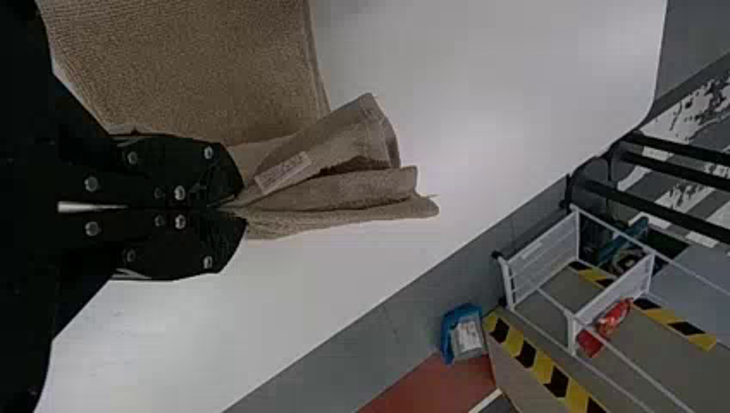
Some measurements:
Query: Let me know the depth of the point at (204, 250).
Result: I'd estimate 16.6 centimeters.
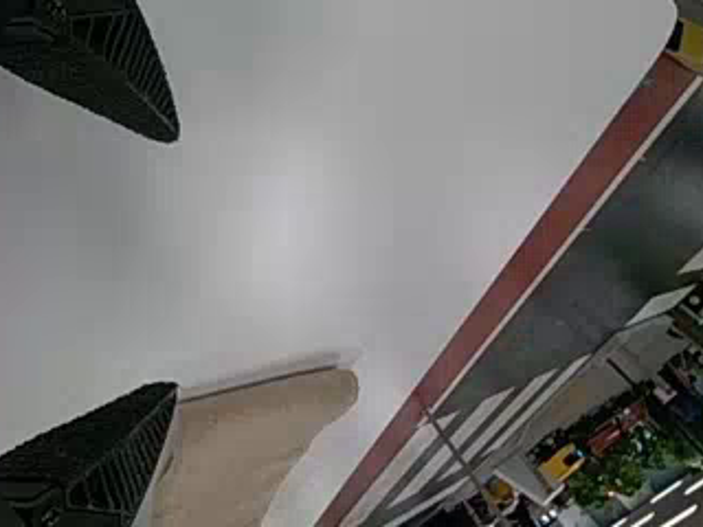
Query: Let me know the depth of the towel at (240, 451).
Result: I'd estimate 49.1 centimeters.
